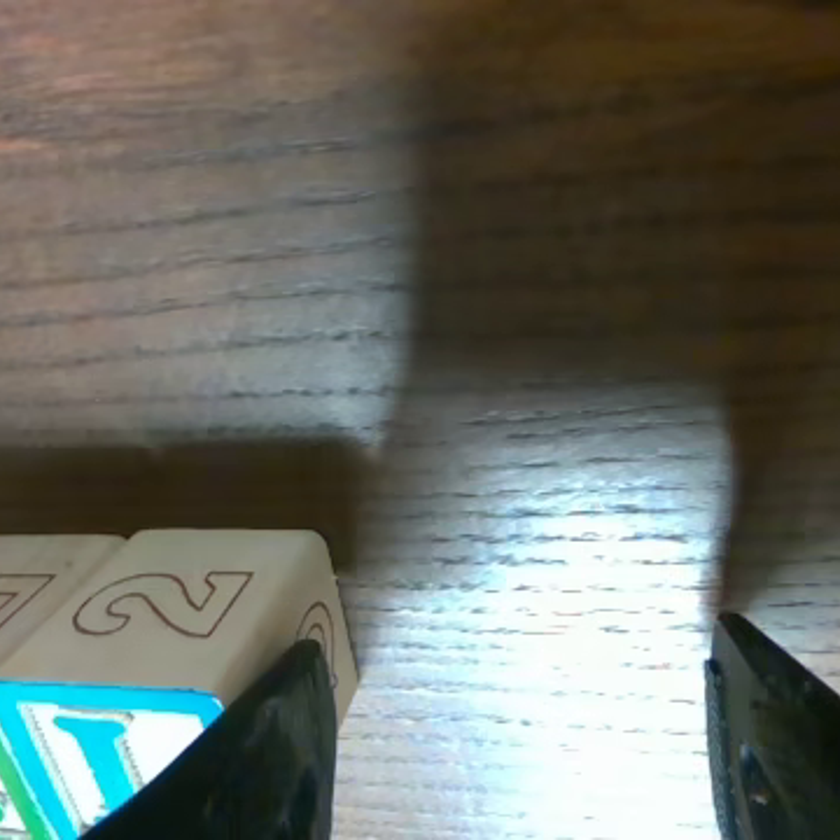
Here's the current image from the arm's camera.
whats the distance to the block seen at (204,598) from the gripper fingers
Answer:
Estimated at 39 mm.
